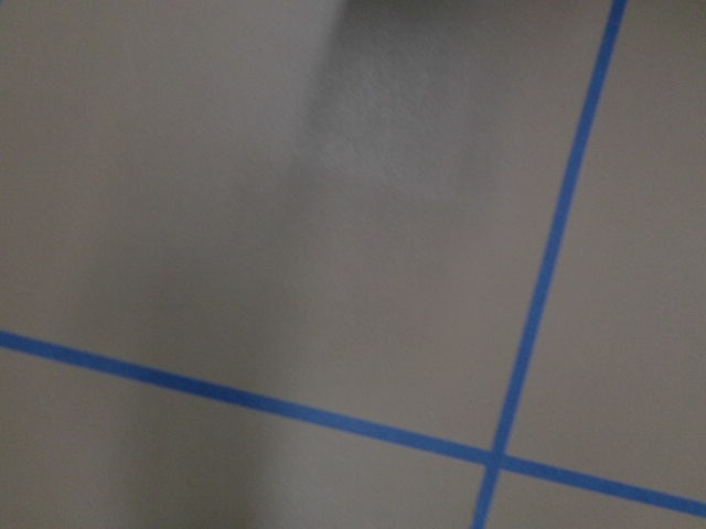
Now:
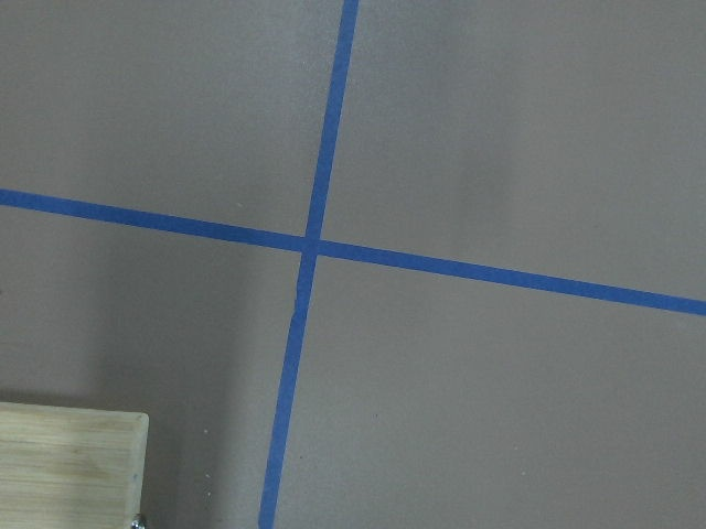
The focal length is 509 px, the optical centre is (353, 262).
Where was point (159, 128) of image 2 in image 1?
[362, 333]
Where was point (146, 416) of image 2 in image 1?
out of view
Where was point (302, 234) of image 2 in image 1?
[489, 449]
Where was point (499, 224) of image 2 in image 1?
[676, 450]
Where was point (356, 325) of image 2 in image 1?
out of view
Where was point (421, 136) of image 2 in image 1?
[609, 357]
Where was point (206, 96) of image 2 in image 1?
[409, 304]
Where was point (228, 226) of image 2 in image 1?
[419, 436]
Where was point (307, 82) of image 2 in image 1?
[505, 297]
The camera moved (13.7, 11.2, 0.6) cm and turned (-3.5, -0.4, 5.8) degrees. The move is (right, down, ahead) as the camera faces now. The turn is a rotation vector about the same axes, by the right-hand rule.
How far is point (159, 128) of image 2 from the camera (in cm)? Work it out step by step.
Match in image 1: (362, 333)
Lens distortion: small
With the camera's turn undone = (362, 333) rotated by (3.5, 0.4, -5.8) degrees = (371, 300)
Disparity in x = 371 - 159 = 212 px
Pixels from centre = 371 - 353 = 18 px
Depth = (focal length * move right - pixels from centre * move ahead) / disparity = (509 * 13.7 - 18 * 0.6) / 212 = (6973.3 - 10.8) / 212 = 6962.5 / 212 = 32.8 cm
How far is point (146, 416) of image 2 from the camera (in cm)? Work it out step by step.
Match in image 1: out of view, so can't triangulate
Depth by eye: about 31.6 cm
